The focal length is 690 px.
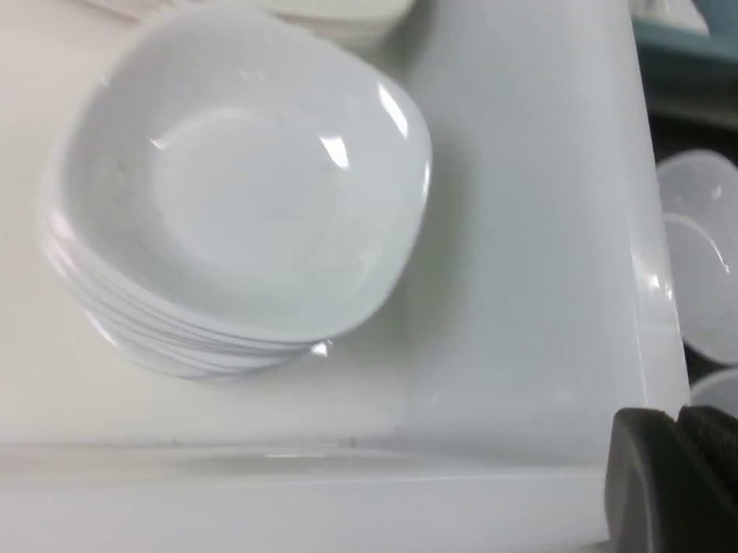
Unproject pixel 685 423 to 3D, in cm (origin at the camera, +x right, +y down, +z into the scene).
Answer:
(4.9, 2.3, 10.6)

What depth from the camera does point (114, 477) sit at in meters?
0.152

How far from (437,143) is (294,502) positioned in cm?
23.3

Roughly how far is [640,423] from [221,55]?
0.698 ft

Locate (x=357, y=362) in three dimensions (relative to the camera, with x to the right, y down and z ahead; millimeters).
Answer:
(-6, 43, 341)

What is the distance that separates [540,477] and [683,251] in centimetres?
31.0

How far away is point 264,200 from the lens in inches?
10.59

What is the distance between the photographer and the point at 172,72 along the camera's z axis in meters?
0.259

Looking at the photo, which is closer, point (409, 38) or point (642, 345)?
point (642, 345)

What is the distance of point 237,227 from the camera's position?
0.859 ft

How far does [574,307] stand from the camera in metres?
0.250

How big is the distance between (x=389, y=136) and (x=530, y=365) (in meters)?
0.105

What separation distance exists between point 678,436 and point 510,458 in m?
0.167

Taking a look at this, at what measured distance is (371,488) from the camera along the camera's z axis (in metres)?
0.168

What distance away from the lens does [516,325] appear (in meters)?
0.280

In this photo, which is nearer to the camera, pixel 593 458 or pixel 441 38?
pixel 593 458

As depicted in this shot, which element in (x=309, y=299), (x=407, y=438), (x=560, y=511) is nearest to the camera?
(x=560, y=511)

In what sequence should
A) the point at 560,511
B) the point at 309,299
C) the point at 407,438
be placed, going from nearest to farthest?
the point at 560,511 < the point at 309,299 < the point at 407,438

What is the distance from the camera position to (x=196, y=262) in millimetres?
250

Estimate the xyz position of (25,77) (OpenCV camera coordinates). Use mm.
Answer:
(-155, -90, 324)

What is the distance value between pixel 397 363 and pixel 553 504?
0.542 feet

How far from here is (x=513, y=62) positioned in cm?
30.0
